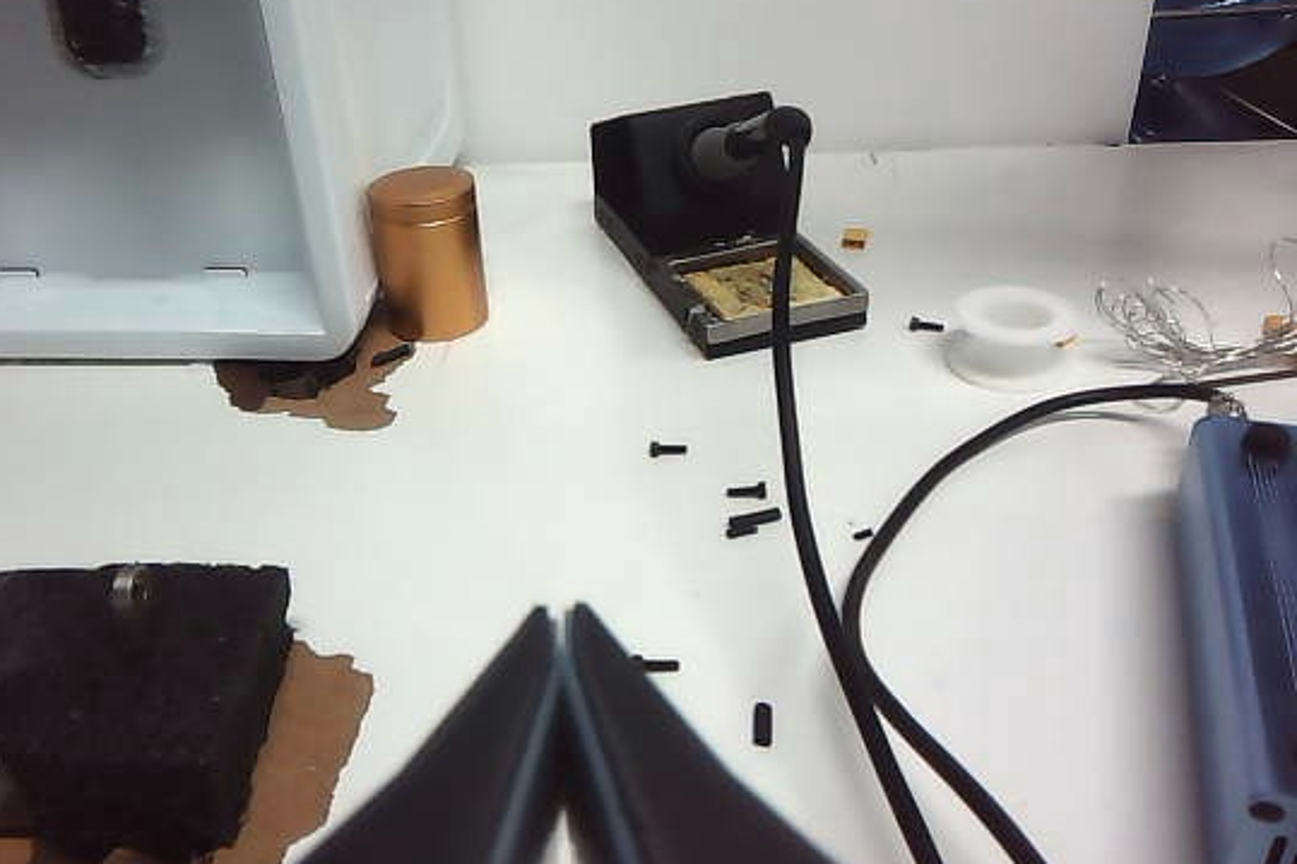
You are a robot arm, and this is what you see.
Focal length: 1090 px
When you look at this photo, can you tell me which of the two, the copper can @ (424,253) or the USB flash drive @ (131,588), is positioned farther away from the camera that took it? copper can
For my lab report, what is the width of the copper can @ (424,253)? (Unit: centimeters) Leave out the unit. 4.5
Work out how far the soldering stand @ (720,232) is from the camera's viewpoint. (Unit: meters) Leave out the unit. 0.515
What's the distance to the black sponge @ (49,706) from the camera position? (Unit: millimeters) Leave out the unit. 271
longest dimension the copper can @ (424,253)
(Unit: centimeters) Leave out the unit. 7.5
